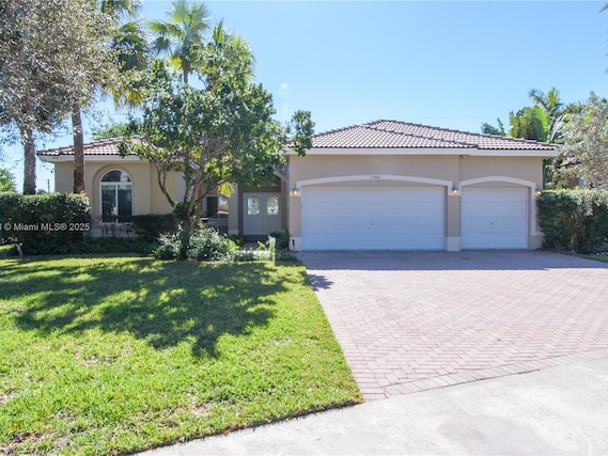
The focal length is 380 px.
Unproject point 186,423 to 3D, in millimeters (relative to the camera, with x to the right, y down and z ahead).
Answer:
(-1028, 1705, 3266)

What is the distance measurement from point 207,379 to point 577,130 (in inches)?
638

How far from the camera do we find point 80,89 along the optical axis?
24.0ft

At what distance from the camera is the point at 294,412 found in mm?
3506

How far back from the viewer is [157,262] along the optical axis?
11.3 meters

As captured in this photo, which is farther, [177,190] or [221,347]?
[177,190]

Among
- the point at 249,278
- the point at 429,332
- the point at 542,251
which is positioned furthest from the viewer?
the point at 542,251

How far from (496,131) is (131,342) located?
1145 inches

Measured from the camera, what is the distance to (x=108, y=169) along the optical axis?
54.9 ft

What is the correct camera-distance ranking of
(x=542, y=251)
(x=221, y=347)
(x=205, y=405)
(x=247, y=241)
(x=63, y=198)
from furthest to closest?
1. (x=247, y=241)
2. (x=542, y=251)
3. (x=63, y=198)
4. (x=221, y=347)
5. (x=205, y=405)

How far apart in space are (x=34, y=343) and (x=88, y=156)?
1300 cm

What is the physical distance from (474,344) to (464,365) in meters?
0.81

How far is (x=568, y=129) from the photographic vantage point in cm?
1490

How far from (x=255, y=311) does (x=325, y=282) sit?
306 cm

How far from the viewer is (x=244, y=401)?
143 inches

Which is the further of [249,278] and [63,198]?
[63,198]

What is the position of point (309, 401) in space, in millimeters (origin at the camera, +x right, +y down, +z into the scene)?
(47, 1686, 3678)

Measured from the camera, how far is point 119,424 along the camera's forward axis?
322 cm

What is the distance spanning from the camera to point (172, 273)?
9473 mm

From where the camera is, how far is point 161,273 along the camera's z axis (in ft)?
31.1

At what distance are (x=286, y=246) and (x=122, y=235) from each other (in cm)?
684

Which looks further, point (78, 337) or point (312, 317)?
point (312, 317)

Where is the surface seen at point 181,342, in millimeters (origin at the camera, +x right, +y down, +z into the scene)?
(-1636, 1518, 4968)
